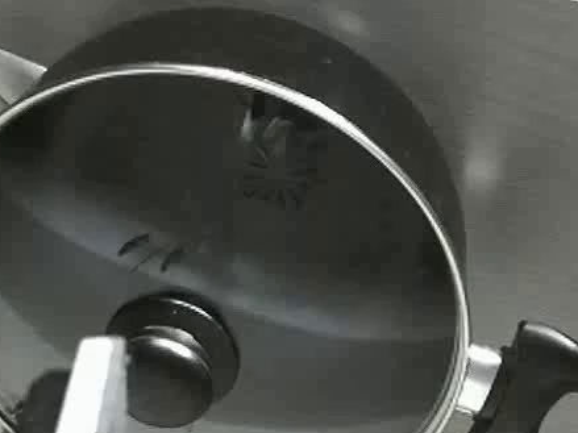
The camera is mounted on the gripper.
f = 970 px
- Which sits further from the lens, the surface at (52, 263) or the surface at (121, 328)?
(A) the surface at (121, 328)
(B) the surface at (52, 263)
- B
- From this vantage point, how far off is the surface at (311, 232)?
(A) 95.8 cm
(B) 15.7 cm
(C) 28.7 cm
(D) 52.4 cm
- D
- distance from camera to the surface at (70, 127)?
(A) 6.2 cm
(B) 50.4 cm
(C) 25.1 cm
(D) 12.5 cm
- B
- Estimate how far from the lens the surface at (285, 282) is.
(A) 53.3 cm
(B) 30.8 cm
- A
